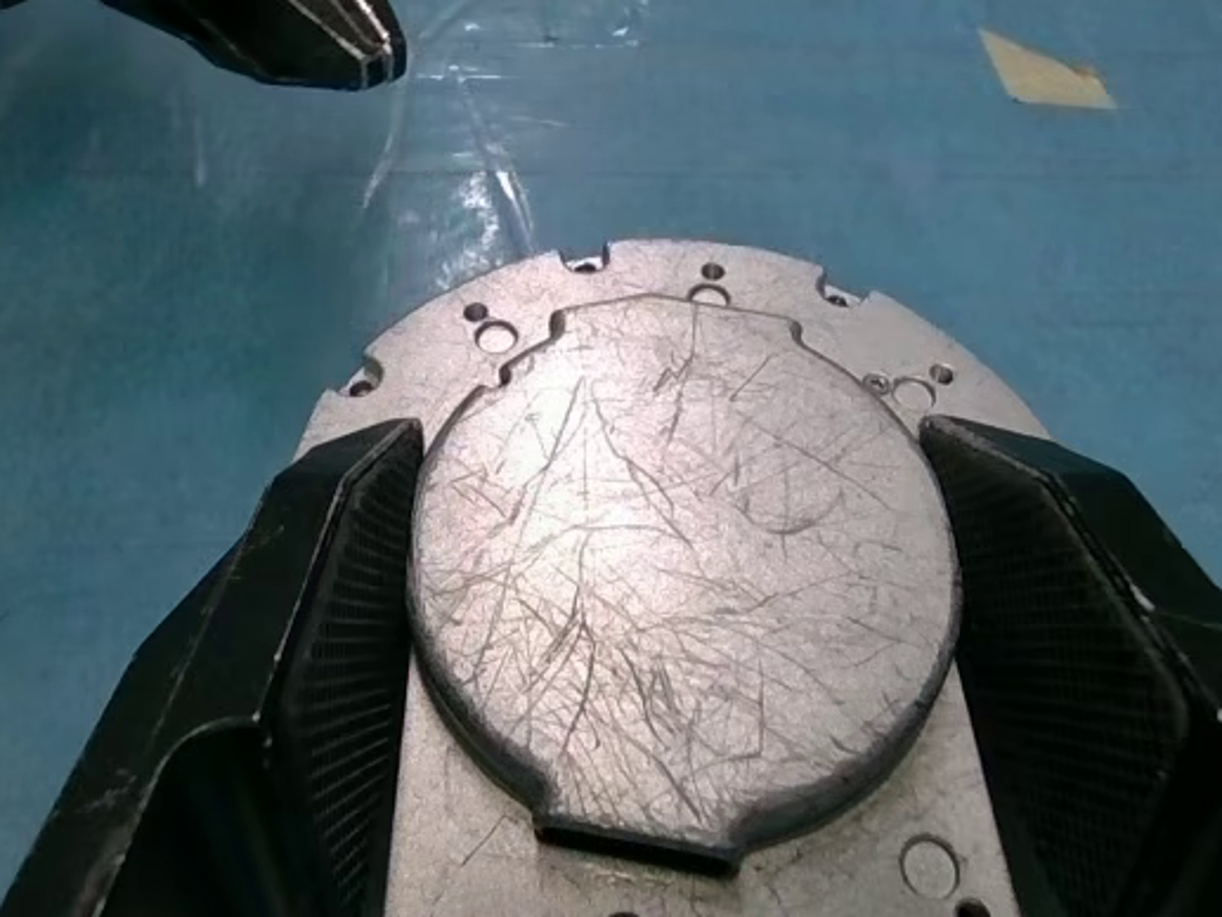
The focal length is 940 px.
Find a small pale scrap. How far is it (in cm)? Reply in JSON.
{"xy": [1041, 81], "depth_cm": 21.5}
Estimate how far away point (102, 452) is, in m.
0.149
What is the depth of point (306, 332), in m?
0.165
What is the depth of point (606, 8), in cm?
22.6
